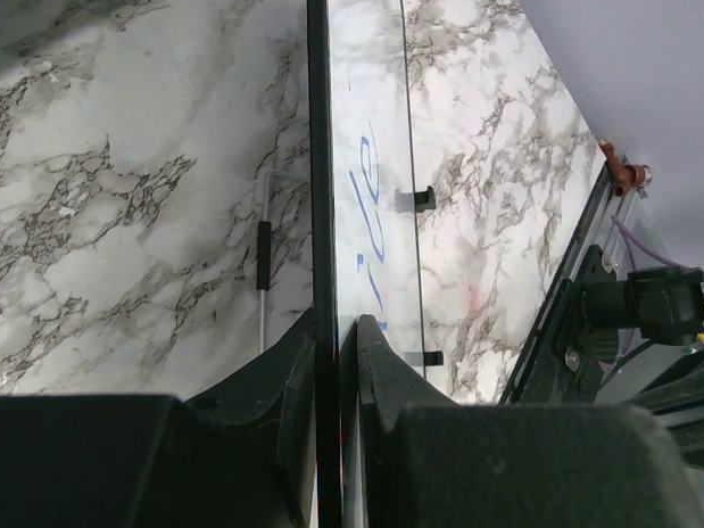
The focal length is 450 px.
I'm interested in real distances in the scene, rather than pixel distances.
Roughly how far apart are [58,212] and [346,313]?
232 mm

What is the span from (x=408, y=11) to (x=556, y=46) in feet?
1.028

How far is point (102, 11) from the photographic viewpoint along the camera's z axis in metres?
0.304

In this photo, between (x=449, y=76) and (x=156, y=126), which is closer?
(x=156, y=126)

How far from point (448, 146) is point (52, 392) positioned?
0.423 meters

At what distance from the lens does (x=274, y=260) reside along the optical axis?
0.350 m

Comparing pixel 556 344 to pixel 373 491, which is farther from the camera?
pixel 556 344

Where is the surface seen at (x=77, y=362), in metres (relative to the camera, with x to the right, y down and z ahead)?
(-0.163, 0.059, 0.264)

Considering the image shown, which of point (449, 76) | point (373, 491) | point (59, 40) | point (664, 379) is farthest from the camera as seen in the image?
point (449, 76)

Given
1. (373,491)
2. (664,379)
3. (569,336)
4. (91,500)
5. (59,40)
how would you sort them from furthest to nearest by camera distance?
(569,336) → (59,40) → (664,379) → (373,491) → (91,500)

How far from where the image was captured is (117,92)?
0.989 feet

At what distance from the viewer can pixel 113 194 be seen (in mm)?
290

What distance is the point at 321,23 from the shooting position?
127 mm

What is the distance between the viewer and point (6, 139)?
26.2cm

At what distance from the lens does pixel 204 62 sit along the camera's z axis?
0.342m

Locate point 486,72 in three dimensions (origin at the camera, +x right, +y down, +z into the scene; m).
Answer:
(0.170, -0.243, 0.563)

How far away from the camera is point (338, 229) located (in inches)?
5.05

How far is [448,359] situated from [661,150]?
0.550 meters

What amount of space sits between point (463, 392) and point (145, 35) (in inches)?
16.22

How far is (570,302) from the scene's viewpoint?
57.7cm

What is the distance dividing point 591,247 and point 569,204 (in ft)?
0.236

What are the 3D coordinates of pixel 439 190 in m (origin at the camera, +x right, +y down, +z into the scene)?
(0.093, -0.078, 0.475)

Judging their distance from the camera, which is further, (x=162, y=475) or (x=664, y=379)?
(x=664, y=379)
